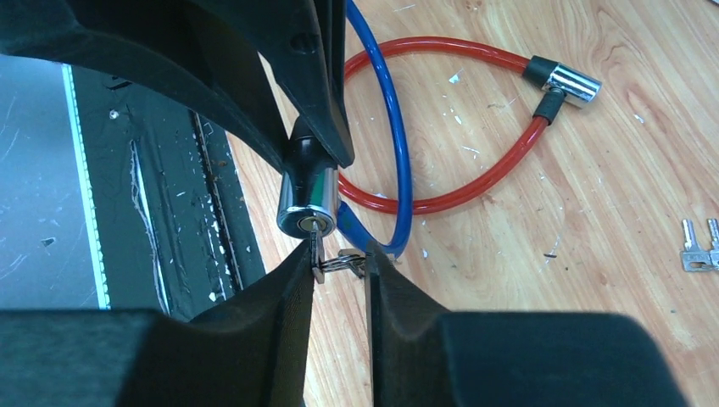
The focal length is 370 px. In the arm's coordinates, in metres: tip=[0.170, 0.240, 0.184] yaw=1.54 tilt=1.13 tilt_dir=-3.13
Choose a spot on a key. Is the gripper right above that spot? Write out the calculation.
Key: at (695, 256)
Going straight down, the gripper lands at: (367, 274)
Gap right in the image ≈ 0.256 m
Gap up in the image ≈ 0.011 m
Image right, in the arm's axes = (cos(yaw), sin(yaw)) = (cos(1.54), sin(1.54)) = (0.031, 1.000)
Image up, in the arm's axes = (-sin(yaw), cos(yaw)) = (-1.000, 0.031)
Move = gap right × image right + gap up × image up = 0.256 × (0.031, 1.000) + 0.011 × (-1.000, 0.031) = (-0.003, 0.256) m
New position = tip + move = (0.170, 0.240) + (-0.003, 0.256) = (0.167, 0.496) m
Distance to move = √((-0.003)² + 0.256²) = 0.256 m
Lined up (within 0.02 m)? 0.256 ≥ 0.02, so no
